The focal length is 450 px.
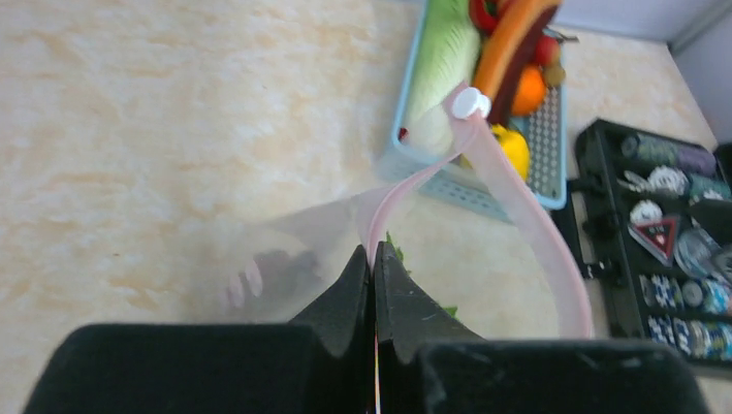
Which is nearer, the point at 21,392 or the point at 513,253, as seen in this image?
the point at 21,392

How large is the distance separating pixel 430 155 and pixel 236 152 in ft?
0.712

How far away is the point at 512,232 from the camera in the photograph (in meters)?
0.561

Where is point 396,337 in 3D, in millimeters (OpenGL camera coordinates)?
(5, -21, -74)

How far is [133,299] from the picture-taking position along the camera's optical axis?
16.33 inches

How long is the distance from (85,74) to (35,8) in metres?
0.109

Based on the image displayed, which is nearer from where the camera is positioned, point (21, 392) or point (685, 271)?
point (21, 392)

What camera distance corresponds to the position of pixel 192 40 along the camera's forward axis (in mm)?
554

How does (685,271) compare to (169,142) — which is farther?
(685,271)

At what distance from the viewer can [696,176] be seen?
60.6cm

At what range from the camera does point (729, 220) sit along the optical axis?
0.874 feet

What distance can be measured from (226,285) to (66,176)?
19.3 cm

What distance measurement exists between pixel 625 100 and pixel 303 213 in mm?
597

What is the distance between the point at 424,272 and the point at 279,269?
16.2 cm

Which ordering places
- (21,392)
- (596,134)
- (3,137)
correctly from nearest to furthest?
(21,392), (3,137), (596,134)

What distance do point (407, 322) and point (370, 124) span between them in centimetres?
50.6

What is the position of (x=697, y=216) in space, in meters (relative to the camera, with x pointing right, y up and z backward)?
(0.208, -0.006, -0.273)

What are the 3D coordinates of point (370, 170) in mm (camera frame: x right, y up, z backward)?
(5, 44, -543)

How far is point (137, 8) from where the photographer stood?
1.809ft

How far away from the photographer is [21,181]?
43.2cm

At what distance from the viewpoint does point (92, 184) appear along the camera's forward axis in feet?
1.470

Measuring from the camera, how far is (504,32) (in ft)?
1.674

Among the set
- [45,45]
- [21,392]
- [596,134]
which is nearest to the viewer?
[21,392]
